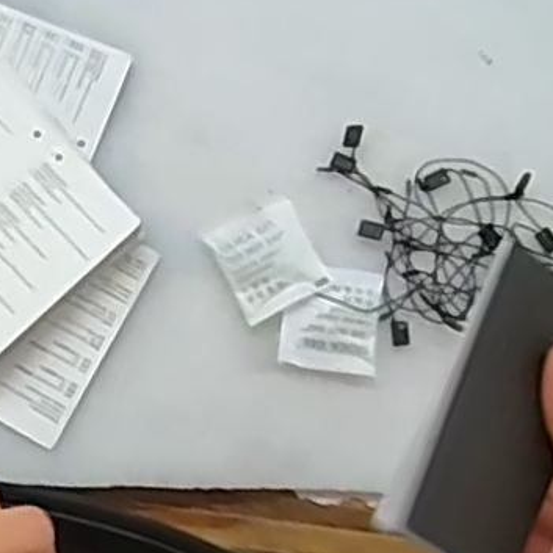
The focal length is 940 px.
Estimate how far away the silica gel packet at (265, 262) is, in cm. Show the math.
Edge pixels: (243, 213), (292, 306)
Actual span ≈ 4.4 cm
Span in the image = √((292 - 243)² + (306 - 213)²) = 105 px
Distance = focal length · actual span / span in the image = 940 · 4.4 / 105 = 39.4 cm
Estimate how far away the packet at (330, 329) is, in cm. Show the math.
Edge pixels: (330, 267), (330, 373)
Actual span ≈ 4.4 cm
Span in the image = 373 - 267 = 106 px
Distance = focal length · actual span / span in the image = 940 · 4.4 / 106 = 39.0 cm
